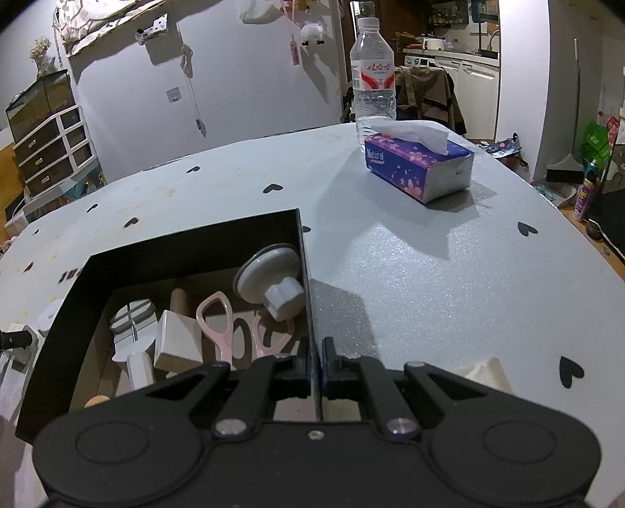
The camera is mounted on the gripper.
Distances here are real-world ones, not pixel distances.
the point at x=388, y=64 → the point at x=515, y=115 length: 145.7cm
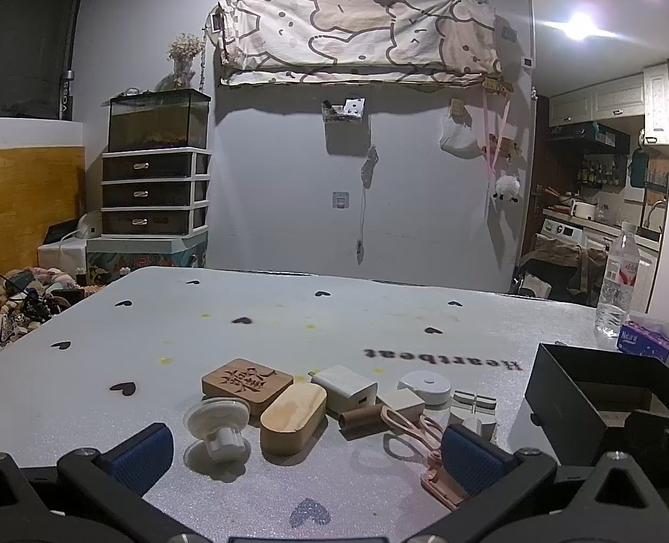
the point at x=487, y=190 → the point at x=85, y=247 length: 135.5cm
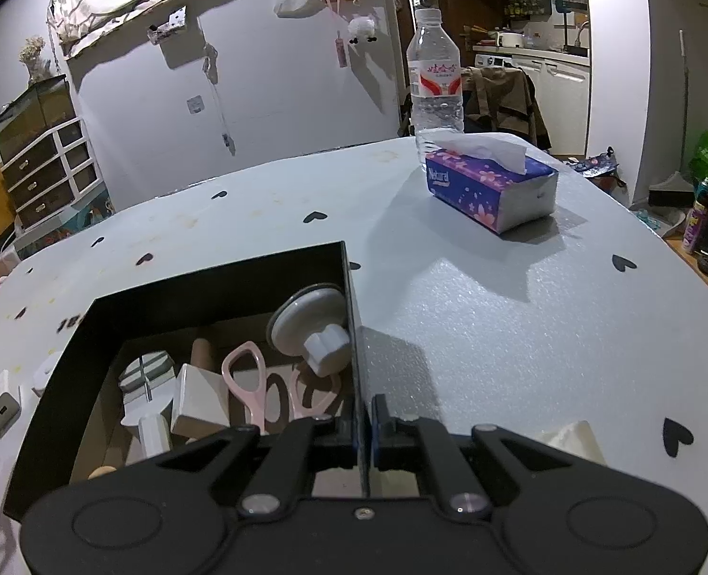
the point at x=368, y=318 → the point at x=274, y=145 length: 102.6cm
